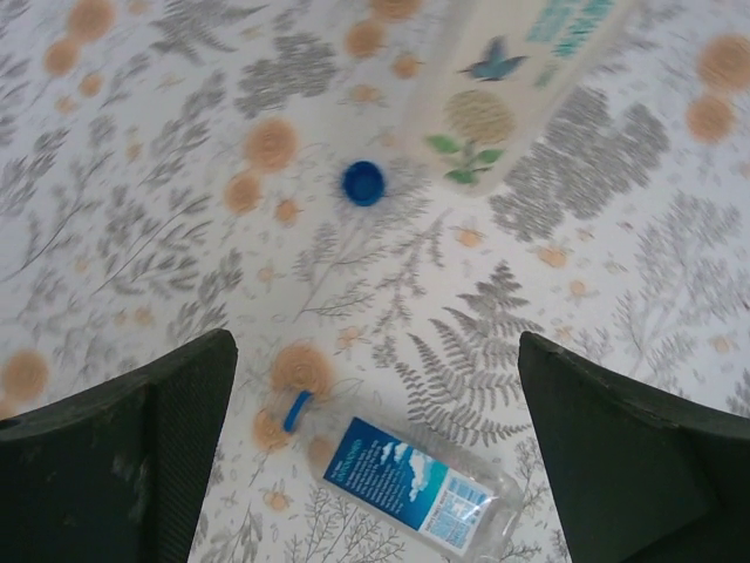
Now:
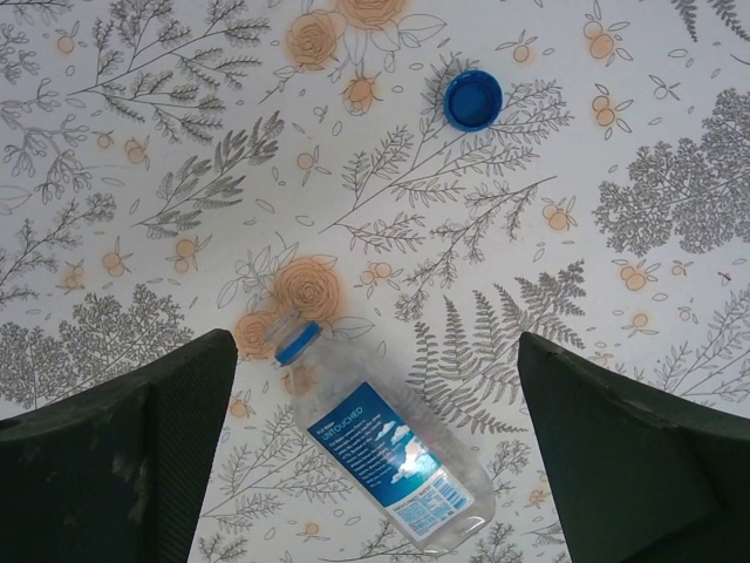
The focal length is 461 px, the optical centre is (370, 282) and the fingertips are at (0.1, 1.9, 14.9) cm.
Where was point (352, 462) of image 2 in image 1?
[371, 494]
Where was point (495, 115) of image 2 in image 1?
[386, 186]
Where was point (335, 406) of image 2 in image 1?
[338, 446]
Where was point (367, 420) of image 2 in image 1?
[368, 449]
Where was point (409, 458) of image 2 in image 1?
[417, 471]
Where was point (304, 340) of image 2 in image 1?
[299, 404]
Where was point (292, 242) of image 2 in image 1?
[275, 338]
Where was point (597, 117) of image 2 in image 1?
[460, 157]
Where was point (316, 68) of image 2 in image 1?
[251, 208]
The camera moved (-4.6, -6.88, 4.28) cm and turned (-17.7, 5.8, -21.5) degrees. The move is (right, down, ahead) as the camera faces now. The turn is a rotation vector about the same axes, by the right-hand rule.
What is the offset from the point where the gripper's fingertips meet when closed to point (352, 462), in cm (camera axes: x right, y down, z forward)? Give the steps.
Match in image 1: (371, 494)
Lens distortion: small
Corrected for the turn = (371, 494) rotated by (17.7, -5.8, 21.5) degrees = (280, 322)
Disparity in y = 322 - 462 = -140 px
Pixels from centre = 322 - 282 = 40 px
Depth = (focal length × move down - pixels from centre × move ahead) / disparity = (461 × (-6.88) - 40 × 4.28) / (-140) = (-3171.68 - 171.2) / (-140) = -3342.88 / (-140) = 23.9 cm
Right of the camera = (x - centre x) × depth / focal length = (352 - 370) × 23.9 / 461 = -0.9 cm
Down from the camera = (y - centre y) × depth / focal length = (462 - 282) × 23.9 / 461 = 9.3 cm
From the fingertips = (right, down, depth) - fingertips = (-0.9, 9.3, 23.9) - (0.1, 1.9, 14.9) = (-1.0, 7.4, 9.0) cm
Between the fingers? no
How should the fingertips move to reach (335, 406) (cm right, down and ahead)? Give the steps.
Match in image 1: (338, 446)
Lens distortion: small
Corrected for the turn = (338, 446) rotated by (17.7, -5.8, 21.5) degrees = (264, 271)
Disparity in y = 271 - 406 = -135 px
Pixels from centre = 271 - 282 = -11 px
Depth = (focal length × move down - pixels from centre × move ahead) / disparity = (461 × (-6.88) - (-11) × 4.28) / (-135) = (-3171.68 - (-47.08)) / (-135) = -3124.6 / (-135) = 23.1 cm
Right of the camera = (x - centre x) × depth / focal length = (335 - 370) × 23.1 / 461 = -1.8 cm
Down from the camera = (y - centre y) × depth / focal length = (406 - 282) × 23.1 / 461 = 6.2 cm
From the fingertips = (right, down, depth) - fingertips = (-1.8, 6.2, 23.1) - (0.1, 1.9, 14.9) = (-1.9, 4.3, 8.2) cm
Between the fingers? no
